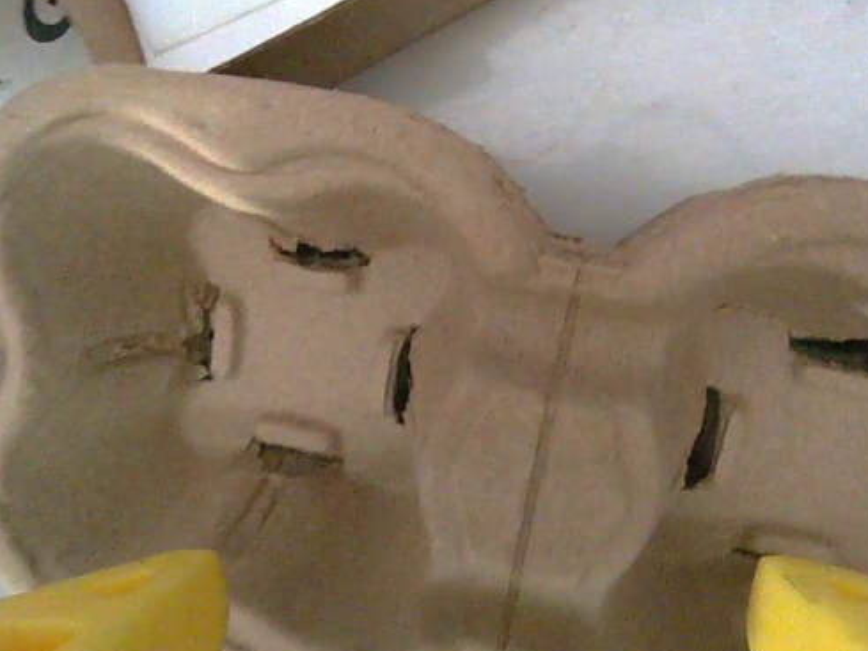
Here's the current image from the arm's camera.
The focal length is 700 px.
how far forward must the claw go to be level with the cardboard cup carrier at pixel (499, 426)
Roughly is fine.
2 cm
